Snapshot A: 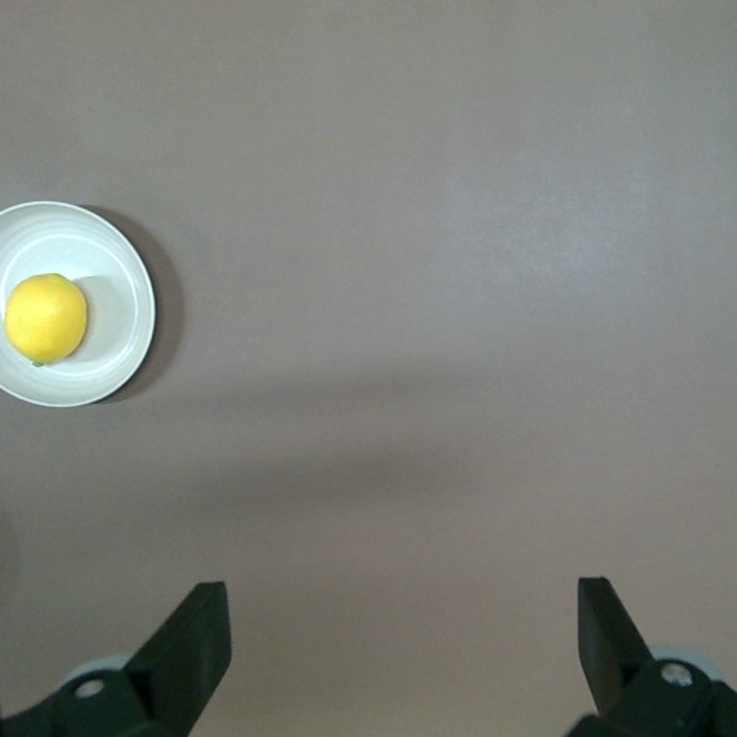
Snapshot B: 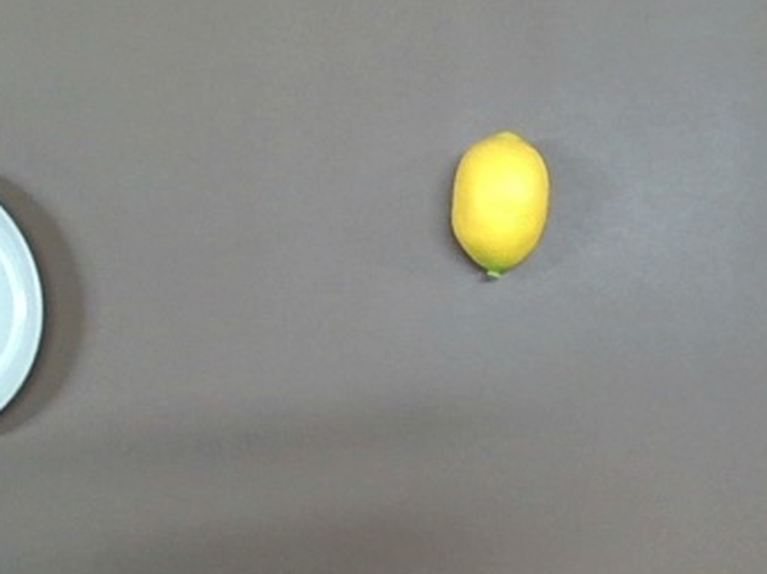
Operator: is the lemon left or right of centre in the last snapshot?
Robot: Right
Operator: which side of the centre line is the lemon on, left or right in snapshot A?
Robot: Left
